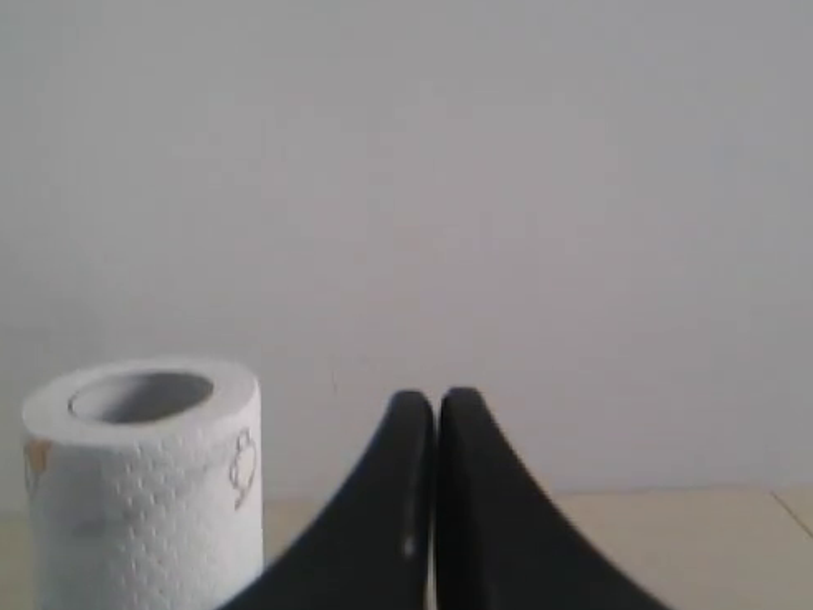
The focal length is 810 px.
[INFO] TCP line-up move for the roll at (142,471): left by 0.095 meters; down by 0.094 meters
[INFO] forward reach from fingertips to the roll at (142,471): 0.120 meters
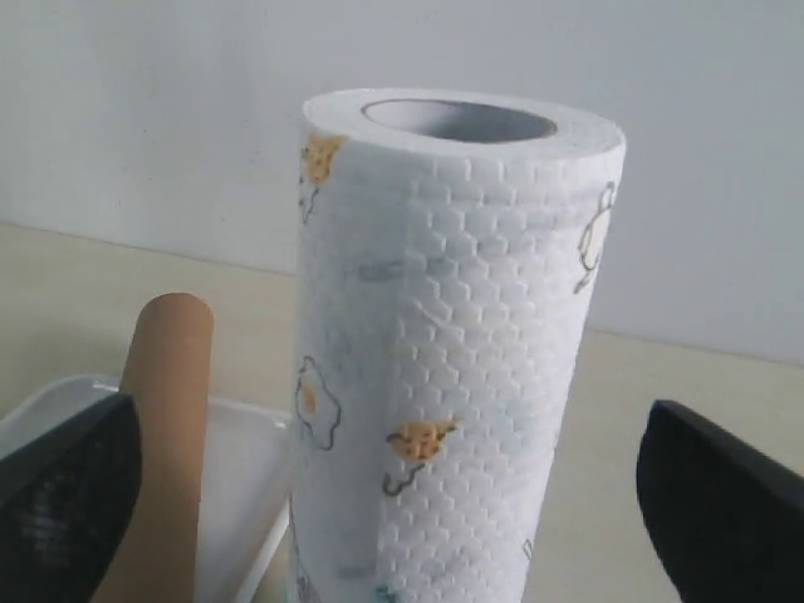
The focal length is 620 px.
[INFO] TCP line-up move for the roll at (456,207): right by 0.012 meters; up by 0.041 meters
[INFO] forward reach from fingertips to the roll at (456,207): 0.020 meters
